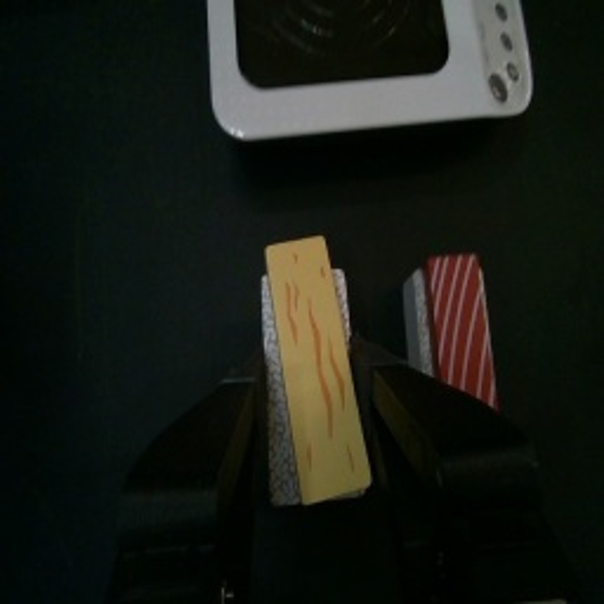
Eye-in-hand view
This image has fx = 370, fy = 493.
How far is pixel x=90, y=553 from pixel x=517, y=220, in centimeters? about 24.7 centimeters
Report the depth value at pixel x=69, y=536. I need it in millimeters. about 170 millimeters
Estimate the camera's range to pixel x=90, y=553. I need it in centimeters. about 16.9 centimeters
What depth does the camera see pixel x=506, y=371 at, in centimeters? about 18.6 centimeters
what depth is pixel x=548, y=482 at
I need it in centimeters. about 17.9 centimeters
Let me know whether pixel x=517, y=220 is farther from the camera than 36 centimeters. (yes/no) no
